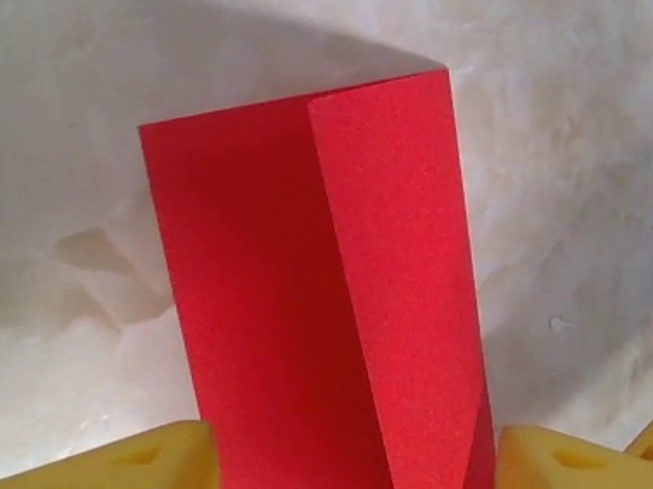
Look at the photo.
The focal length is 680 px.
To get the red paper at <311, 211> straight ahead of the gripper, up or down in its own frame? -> up
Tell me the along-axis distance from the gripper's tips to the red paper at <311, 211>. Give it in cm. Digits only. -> 3.1
